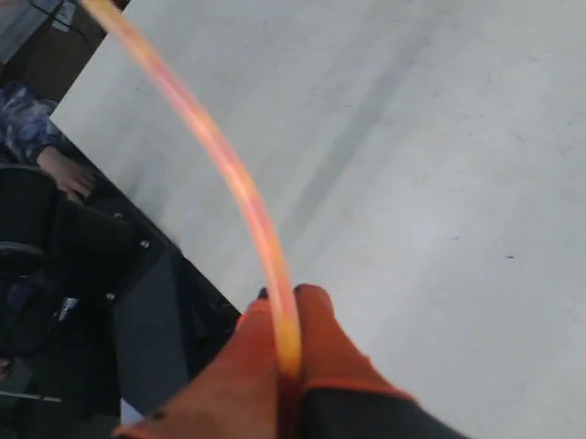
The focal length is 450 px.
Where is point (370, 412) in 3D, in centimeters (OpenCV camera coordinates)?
(1.1, 3.0, 6.5)

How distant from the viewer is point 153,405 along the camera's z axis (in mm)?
431

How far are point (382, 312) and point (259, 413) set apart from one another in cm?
30.8

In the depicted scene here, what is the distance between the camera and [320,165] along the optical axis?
449mm

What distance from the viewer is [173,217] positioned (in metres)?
0.547

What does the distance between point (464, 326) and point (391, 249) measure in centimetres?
8.2

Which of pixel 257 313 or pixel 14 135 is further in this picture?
pixel 14 135

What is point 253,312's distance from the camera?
98mm

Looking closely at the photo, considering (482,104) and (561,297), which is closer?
(561,297)

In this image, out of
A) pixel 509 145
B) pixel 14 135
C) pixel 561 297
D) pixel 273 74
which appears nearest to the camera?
pixel 561 297

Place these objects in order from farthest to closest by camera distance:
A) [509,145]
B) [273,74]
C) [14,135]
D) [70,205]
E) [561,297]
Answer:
[14,135] → [273,74] → [70,205] → [509,145] → [561,297]

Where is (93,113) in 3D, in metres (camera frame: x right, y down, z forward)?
(-0.338, -0.149, 0.778)

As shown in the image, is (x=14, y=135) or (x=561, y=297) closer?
(x=561, y=297)

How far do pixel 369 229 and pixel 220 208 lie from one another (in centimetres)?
18.8

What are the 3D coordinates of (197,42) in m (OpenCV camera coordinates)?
(-0.140, -0.236, 0.674)

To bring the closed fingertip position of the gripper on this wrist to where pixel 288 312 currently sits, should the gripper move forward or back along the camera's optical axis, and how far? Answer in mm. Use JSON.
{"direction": "back", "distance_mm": 25}

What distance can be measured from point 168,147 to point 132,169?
0.237ft

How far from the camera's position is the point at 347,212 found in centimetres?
41.0

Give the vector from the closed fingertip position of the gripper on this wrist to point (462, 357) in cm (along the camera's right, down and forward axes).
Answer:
(11.8, 7.5, 19.2)

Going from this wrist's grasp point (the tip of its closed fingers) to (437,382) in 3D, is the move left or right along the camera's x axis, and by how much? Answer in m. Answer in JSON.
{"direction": "right", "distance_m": 0.101}

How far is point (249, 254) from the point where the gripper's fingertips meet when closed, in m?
0.339

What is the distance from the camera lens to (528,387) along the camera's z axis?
0.935 ft

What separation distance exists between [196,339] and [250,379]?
0.416 metres

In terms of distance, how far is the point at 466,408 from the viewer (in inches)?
11.78

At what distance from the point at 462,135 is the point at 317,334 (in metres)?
0.328

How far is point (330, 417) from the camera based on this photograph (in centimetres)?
6.3

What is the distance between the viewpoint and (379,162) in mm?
412
